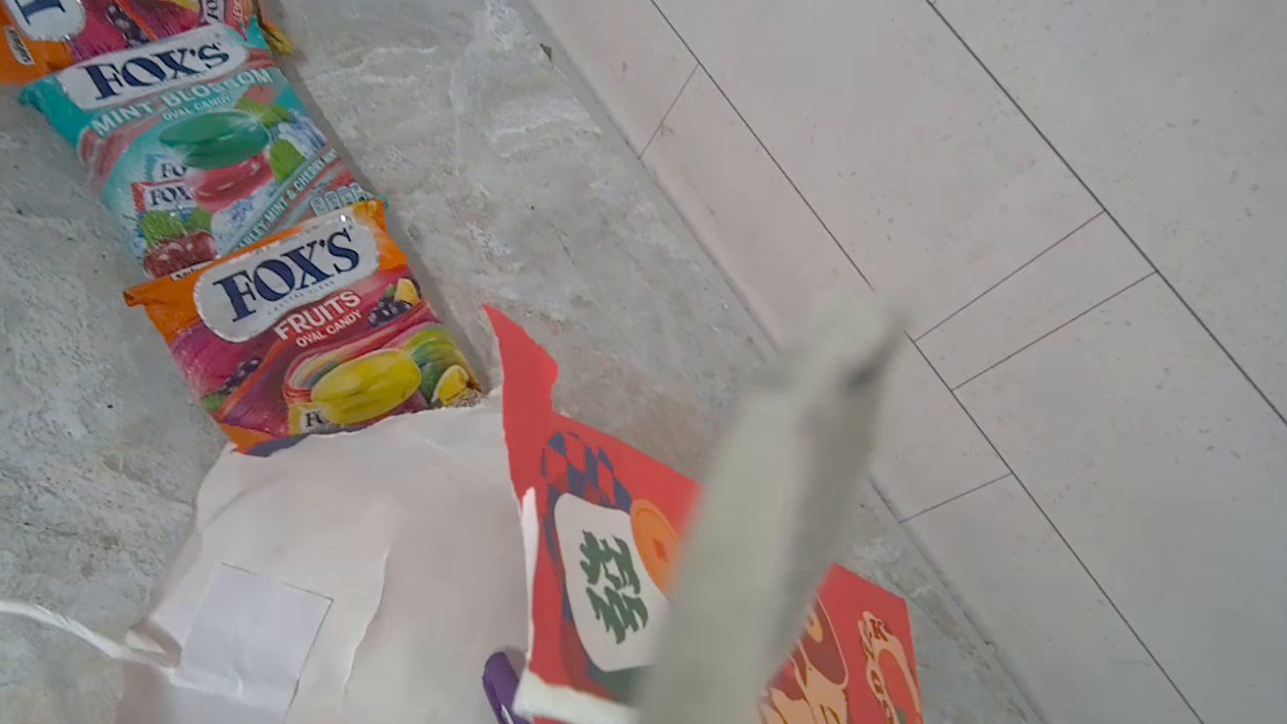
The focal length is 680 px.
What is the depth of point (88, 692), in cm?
27.5
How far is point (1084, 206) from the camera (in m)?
0.356
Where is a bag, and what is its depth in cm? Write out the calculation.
Location: (212, 160)
Edge pixels: (126, 49), (260, 239)
Span in the image = sqrt((260 - 126)^2 + (239 - 49)^2) = 232 px
Physical span: about 12.5 cm
Distance from the camera = focal length * physical span / span in the image = 680 * 12.5 / 232 = 36.6 cm
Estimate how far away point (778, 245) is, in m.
0.497
